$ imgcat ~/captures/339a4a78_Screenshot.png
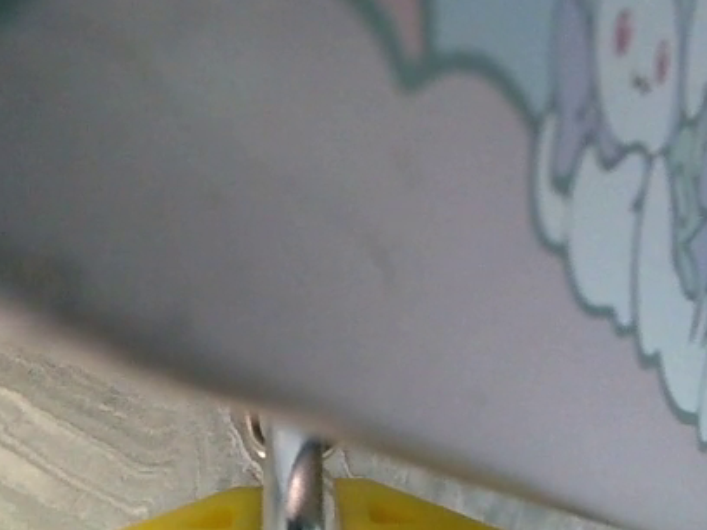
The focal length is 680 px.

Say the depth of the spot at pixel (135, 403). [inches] Around 4.5 inches
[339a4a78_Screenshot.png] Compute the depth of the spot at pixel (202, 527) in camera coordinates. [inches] Around 2.9 inches
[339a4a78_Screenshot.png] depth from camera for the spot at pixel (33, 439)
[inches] Around 3.9 inches
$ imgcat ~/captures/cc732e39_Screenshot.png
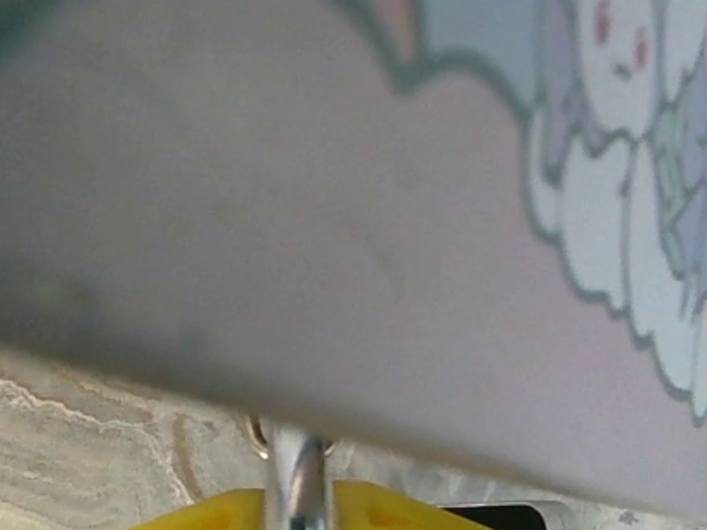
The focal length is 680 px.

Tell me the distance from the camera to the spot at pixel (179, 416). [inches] Around 5.1 inches
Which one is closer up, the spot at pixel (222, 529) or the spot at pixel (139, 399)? The spot at pixel (222, 529)
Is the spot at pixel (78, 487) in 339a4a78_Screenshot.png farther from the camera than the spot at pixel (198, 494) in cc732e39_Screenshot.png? No
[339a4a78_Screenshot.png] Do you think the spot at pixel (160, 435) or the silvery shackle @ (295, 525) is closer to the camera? The silvery shackle @ (295, 525)
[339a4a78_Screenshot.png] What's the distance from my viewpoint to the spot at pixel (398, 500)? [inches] Around 3.2 inches
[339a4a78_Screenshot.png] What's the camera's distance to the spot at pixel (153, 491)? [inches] Around 4.8 inches
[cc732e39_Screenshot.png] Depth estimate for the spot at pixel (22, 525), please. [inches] Around 4.0 inches
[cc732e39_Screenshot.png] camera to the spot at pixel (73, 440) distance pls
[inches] Around 4.2 inches
